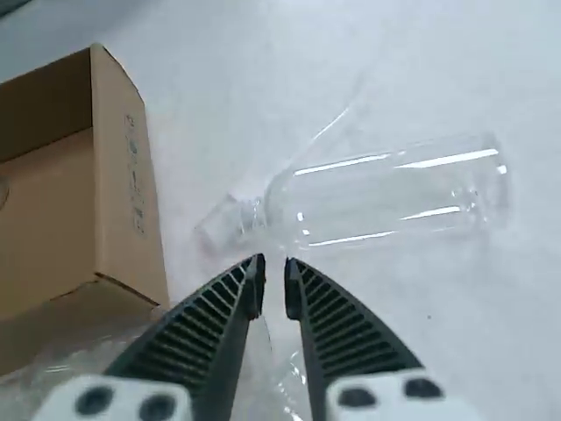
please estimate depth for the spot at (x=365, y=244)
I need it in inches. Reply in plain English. The camera is 7.5 inches from the spot at (x=365, y=244).
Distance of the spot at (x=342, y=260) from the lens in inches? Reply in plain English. Somewhere near 7.5 inches.
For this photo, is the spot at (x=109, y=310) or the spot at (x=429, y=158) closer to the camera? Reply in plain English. Should be the spot at (x=109, y=310).
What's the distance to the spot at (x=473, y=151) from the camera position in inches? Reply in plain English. Close to 7.9 inches.
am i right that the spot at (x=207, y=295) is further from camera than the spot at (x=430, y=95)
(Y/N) N
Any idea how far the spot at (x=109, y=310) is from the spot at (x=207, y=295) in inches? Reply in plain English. It comes to 3.1 inches.
